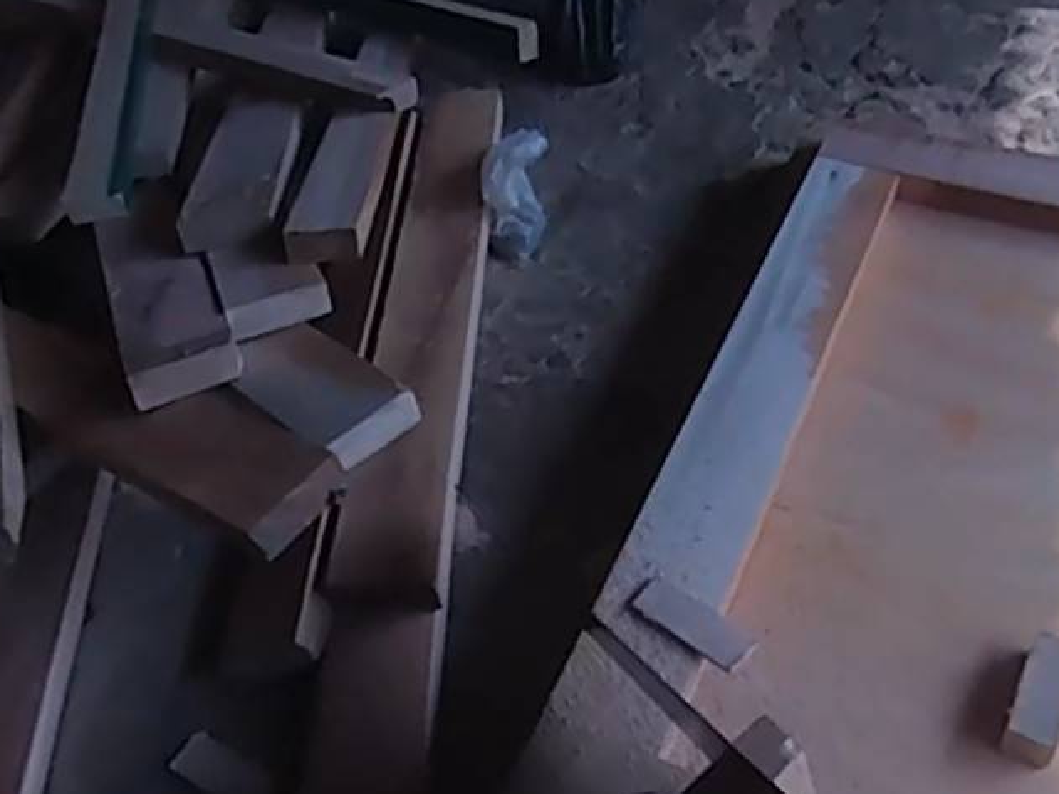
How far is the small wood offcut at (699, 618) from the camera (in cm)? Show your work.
Edges: (639, 589), (746, 657)
Real size ≈ 8.1 cm
Size in the image = √((746 - 639)² + (657 - 589)²) = 127 px
Focal length ≈ 1070 px
Distance = focal length · real size / size in the image = 1070 · 8.1 / 127 = 68.2 cm
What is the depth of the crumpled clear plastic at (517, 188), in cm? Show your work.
Edges: (514, 131), (511, 261)
Real size ≈ 12.9 cm
Size in the image = √((514 - 511)² + (261 - 131)²) = 130 px
Distance = focal length · real size / size in the image = 1070 · 12.9 / 130 = 106.2 cm
